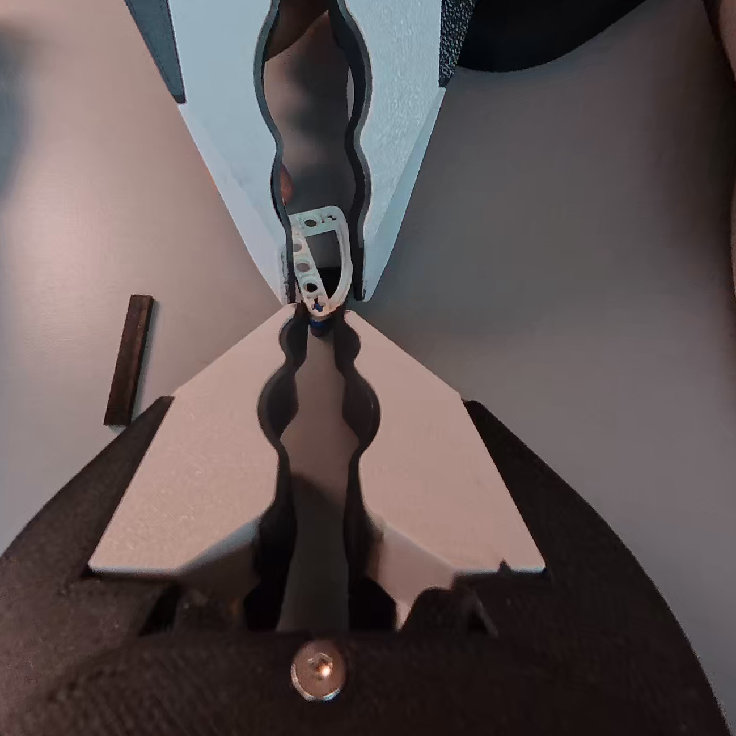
Q: Please tell me the depth of the spot at x=227, y=596 as seen from the camera.
(A) 6.8 cm
(B) 3.5 cm
A: A
Q: Along the viewing direction, how far away is the spot at x=324, y=91?
(A) 19.3 cm
(B) 9.4 cm
A: A
Q: Depth of the spot at x=580, y=267 from the viewer?
(A) 17.6 cm
(B) 30.5 cm
A: A
Q: What is the distance between the camera and the spot at x=347, y=504?
(A) 30.3 cm
(B) 14.6 cm
A: B
Q: I'm wondering how far the spot at x=477, y=201 is from the spot at x=324, y=91.
(A) 8.3 cm
(B) 5.4 cm
A: A
Q: What's the range from the camera to the spot at x=360, y=201?
(A) 9.1 cm
(B) 13.6 cm
A: B
Q: Which is the closer of the two, the spot at x=691, y=606 or the spot at x=477, y=201?
(A) the spot at x=691, y=606
(B) the spot at x=477, y=201
A: A
